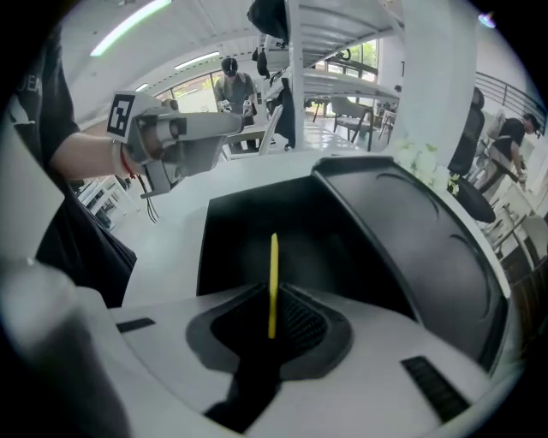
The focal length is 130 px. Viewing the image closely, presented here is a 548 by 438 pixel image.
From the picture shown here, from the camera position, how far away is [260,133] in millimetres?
1030

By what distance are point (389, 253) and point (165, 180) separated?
0.251 meters

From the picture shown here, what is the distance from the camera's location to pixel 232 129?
0.421 ft

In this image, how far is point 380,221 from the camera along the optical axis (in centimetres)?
8.3

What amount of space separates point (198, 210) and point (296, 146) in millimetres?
419

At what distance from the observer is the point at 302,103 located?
345 millimetres

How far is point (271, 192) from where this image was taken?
14.4 centimetres

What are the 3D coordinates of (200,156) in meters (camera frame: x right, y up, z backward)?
(-0.114, 0.095, -0.164)

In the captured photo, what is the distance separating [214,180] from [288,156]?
0.688ft

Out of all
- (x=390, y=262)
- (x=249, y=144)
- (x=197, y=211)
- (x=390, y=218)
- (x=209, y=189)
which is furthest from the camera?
(x=249, y=144)

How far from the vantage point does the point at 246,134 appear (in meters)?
1.023

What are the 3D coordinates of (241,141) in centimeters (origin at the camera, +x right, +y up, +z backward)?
(-35.2, 76.1, -110.0)

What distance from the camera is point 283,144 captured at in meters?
0.513

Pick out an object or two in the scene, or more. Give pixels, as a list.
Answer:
- knife (272, 286)
- lid (427, 232)

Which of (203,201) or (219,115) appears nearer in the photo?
(219,115)

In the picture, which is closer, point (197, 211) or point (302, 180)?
point (302, 180)

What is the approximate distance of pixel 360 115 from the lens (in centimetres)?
89.1
